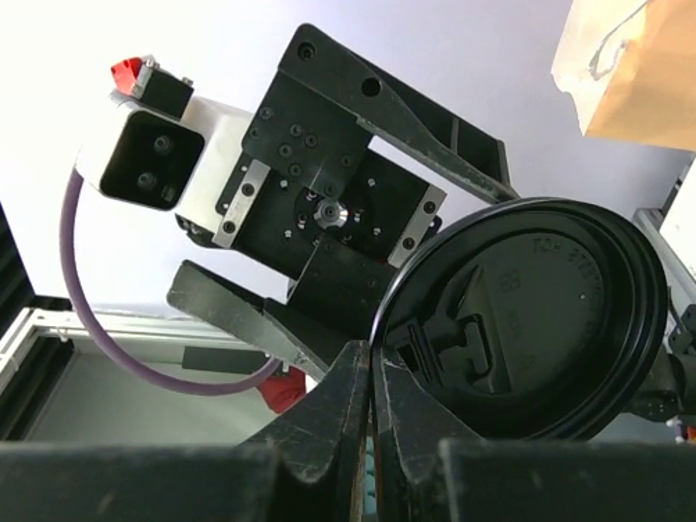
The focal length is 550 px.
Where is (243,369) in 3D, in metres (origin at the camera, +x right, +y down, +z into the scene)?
(-0.184, 0.194, 0.978)

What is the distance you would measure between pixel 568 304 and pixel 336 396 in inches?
3.54

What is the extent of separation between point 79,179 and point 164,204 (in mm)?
45

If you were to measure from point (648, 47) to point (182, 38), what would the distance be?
1.714 feet

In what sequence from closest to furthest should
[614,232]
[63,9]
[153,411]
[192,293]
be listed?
[614,232], [192,293], [63,9], [153,411]

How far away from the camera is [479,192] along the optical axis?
18.8cm

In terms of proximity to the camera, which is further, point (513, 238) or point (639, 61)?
point (639, 61)

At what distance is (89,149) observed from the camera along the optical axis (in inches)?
9.86

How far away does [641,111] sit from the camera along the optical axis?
1.163 feet

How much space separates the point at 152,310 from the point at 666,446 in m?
0.962

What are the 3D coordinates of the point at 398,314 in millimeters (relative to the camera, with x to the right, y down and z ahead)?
(14, 15, 148)

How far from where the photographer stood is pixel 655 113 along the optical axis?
0.354 metres

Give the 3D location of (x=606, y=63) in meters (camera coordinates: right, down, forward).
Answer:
(0.163, -0.125, 0.337)

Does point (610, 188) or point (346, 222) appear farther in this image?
point (610, 188)

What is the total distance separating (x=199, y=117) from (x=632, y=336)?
210 millimetres

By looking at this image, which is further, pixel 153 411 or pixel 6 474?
pixel 153 411

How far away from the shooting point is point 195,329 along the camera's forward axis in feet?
3.009

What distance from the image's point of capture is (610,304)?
0.159 meters

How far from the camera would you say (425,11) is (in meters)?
0.628

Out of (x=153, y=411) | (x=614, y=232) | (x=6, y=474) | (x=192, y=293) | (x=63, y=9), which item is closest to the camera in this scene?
(x=6, y=474)

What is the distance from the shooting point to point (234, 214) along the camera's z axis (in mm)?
265

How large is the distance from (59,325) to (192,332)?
0.633 feet

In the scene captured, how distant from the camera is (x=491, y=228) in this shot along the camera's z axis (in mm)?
143
